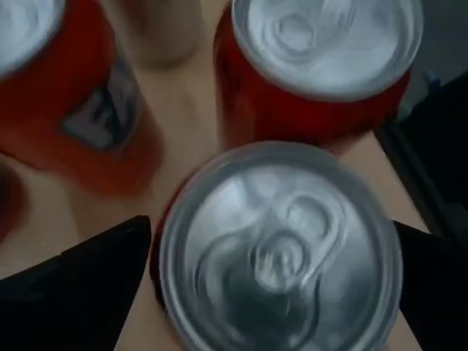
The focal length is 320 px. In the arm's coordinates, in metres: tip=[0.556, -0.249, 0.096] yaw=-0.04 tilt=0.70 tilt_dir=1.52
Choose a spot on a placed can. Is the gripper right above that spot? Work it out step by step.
Placed can: pixel (315, 57)
Where the gripper would land: (265, 233)
Gap right in the image ≈ 0.012 m
Gap up in the image ≈ 0.042 m
Image right, in the arm's axes = (cos(yaw), sin(yaw)) = (cos(-0.04), sin(-0.04)) = (0.999, -0.040)
Image up, in the arm's axes = (-sin(yaw), cos(yaw)) = (0.040, 0.999)
Move = gap right × image right + gap up × image up = 0.012 × (0.999, -0.040) + 0.042 × (0.040, 0.999) = (0.014, 0.041) m
Target = tip + move = (0.556, -0.249) + (0.014, 0.041) = (0.570, -0.208) m
Distance to move = √(0.014² + 0.041²) = 0.043 m
Lined up (within 0.02 m)? 0.043 ≥ 0.02, so no
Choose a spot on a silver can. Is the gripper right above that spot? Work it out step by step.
Silver can: pixel (280, 250)
Where the gripper would land: (265, 233)
Gap right in the image ≈ 0.000 m
Gap up in the image ≈ -0.011 m
Image right, in the arm's axes = (cos(yaw), sin(yaw)) = (cos(-0.04), sin(-0.04)) = (0.999, -0.040)
Image up, in the arm's axes = (-sin(yaw), cos(yaw)) = (0.040, 0.999)
Move = gap right × image right + gap up × image up = 0.000 × (0.999, -0.040) + (-0.011) × (0.040, 0.999) = (0.000, -0.011) m
Target = tip + move = (0.556, -0.249) + (0.000, -0.011) = (0.556, -0.260) m
Distance to move = √(0.000² + (-0.011)²) = 0.011 m
Lined up (within 0.02 m)? 0.011 < 0.02, so yes
